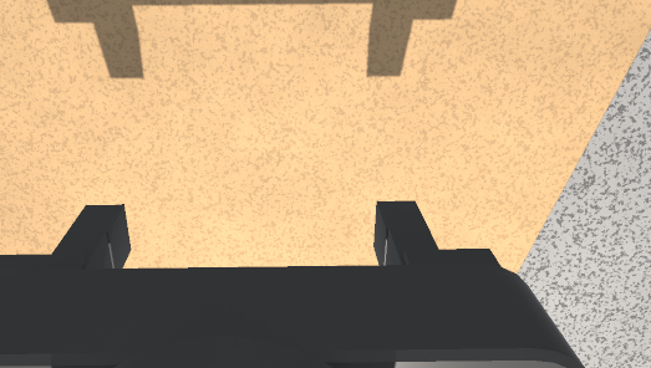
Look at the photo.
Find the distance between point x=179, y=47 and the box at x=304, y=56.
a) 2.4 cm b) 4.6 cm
b
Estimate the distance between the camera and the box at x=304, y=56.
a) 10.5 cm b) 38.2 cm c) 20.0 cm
c
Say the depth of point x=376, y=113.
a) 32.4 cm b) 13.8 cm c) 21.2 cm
c
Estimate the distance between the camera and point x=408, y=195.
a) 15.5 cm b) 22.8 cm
b
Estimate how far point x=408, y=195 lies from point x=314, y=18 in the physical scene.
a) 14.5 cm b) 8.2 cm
b
